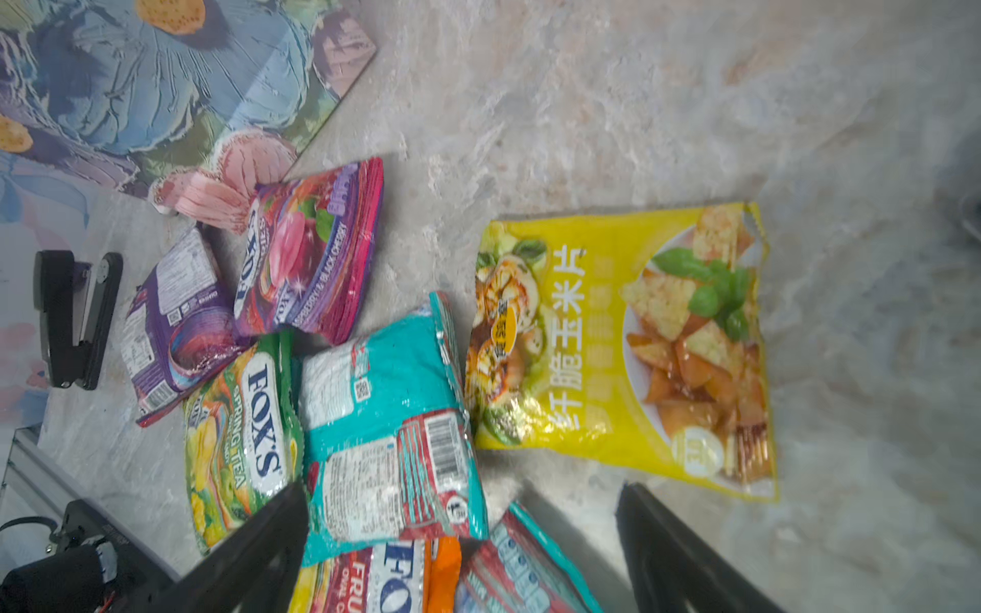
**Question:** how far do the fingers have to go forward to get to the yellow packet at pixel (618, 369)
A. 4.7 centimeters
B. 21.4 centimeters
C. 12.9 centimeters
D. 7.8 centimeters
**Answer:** D

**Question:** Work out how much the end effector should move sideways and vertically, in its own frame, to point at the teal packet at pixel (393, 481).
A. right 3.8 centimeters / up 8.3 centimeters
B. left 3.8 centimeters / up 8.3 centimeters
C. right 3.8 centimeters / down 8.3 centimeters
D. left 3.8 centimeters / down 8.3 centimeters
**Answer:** D

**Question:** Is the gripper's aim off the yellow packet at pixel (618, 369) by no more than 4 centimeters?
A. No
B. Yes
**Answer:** A

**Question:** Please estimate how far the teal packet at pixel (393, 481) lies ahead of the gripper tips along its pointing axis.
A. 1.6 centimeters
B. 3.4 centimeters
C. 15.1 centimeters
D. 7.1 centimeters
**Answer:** D

